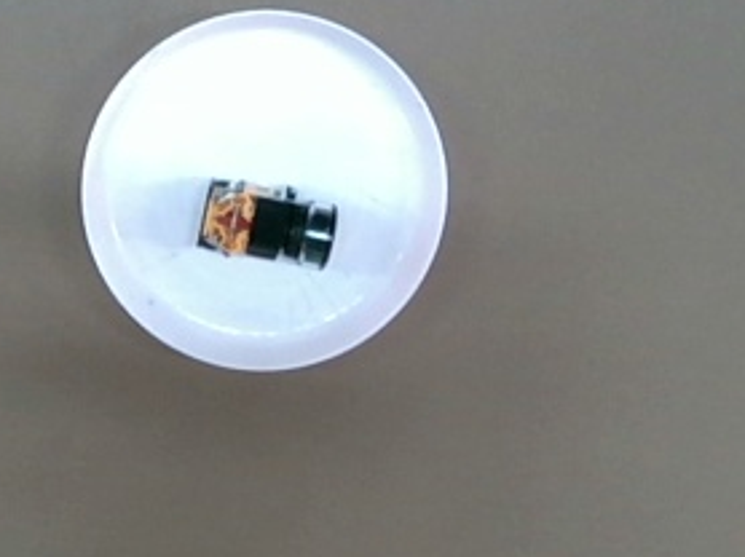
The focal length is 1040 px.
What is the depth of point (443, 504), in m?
0.58
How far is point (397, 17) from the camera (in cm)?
52.5
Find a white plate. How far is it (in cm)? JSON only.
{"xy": [263, 97], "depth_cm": 52.5}
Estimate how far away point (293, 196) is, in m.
0.53
